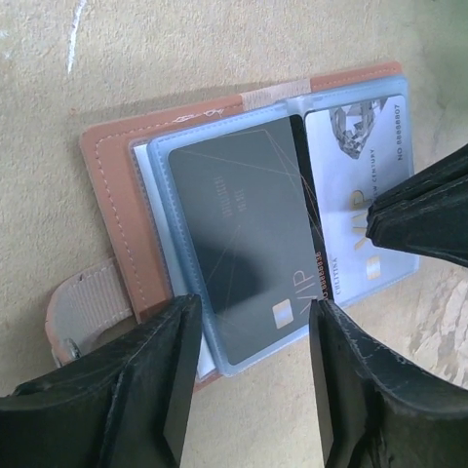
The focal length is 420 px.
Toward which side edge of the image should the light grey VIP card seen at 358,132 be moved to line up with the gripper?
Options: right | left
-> left
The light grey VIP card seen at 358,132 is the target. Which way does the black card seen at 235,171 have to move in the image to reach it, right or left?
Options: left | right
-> right
